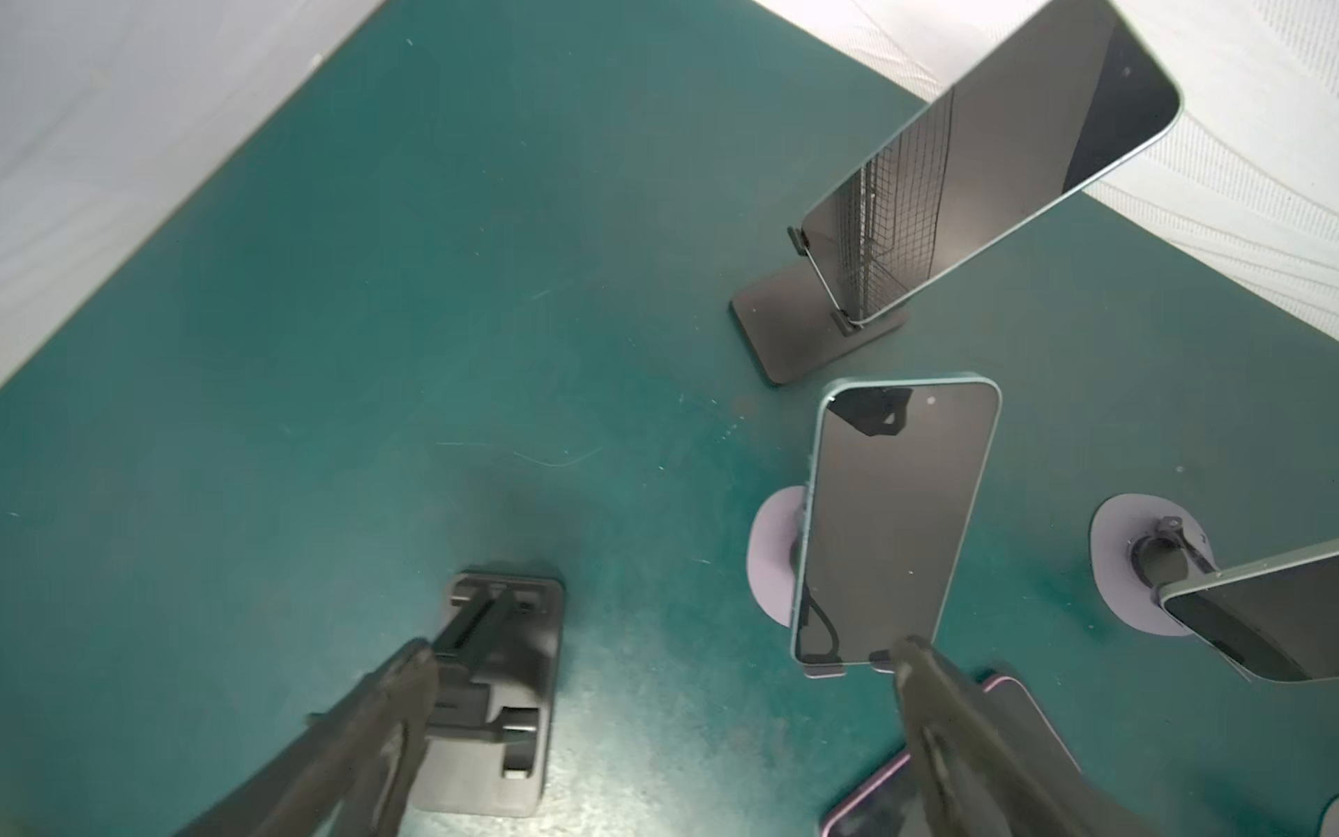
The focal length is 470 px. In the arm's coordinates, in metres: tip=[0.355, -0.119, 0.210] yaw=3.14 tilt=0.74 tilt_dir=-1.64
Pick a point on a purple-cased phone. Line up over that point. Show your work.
Purple-cased phone: at (848, 806)
Where the gripper would land: (637, 584)
Error right in the picture ≈ 0.119 m
Error up in the picture ≈ -0.112 m
Picture right, in the arm's axes = (cos(yaw), sin(yaw)) = (cos(3.14), sin(3.14)) = (-1.000, 0.002)
Picture up, in the arm's axes = (-sin(yaw), cos(yaw)) = (-0.002, -1.000)
Move = error right × picture right + error up × picture up = 0.119 × (-1.000, 0.002) + (-0.112) × (-0.002, -1.000) = (-0.119, 0.112) m
New position = tip + move = (0.355, -0.119) + (-0.119, 0.112) = (0.236, -0.007) m
Distance to move = √((-0.119)² + 0.112²) = 0.163 m
Lined up already (within 0.02 m)? 0.163 ≥ 0.02, so no
